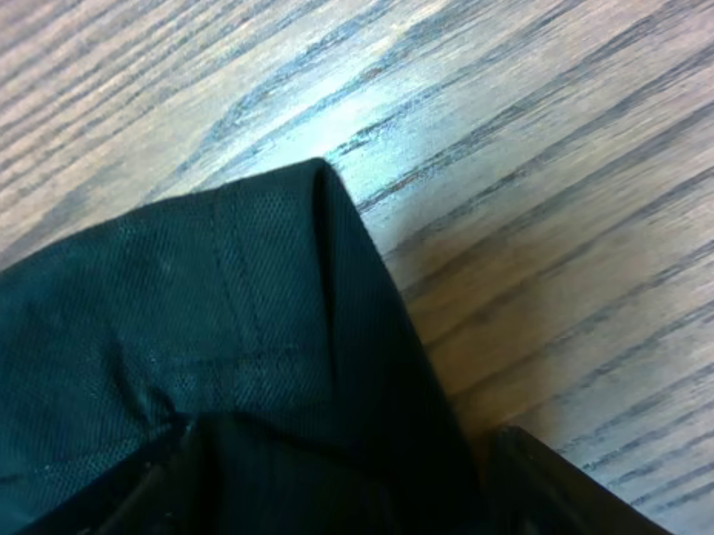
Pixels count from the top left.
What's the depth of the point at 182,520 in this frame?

8.6 centimetres

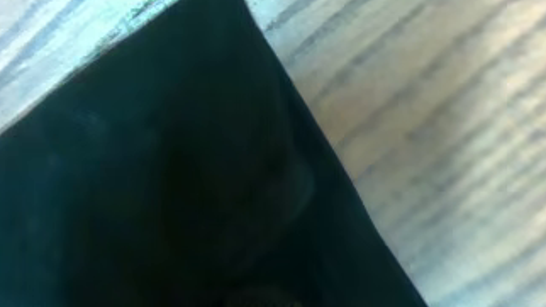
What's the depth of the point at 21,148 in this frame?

12.9 centimetres

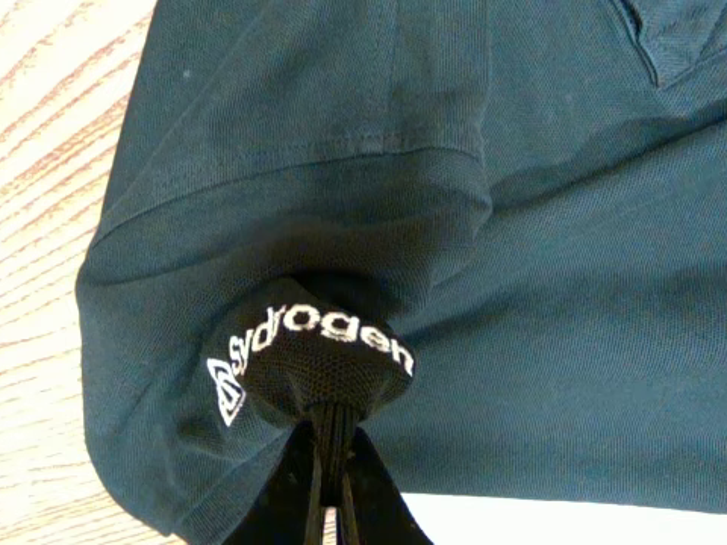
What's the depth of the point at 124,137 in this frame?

16.7 centimetres

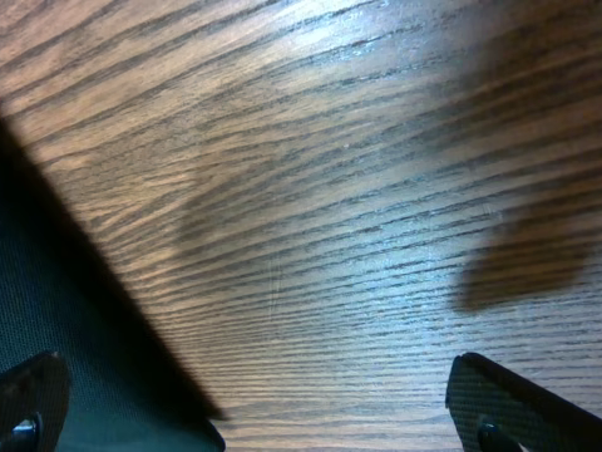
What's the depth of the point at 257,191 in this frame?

10.8 centimetres

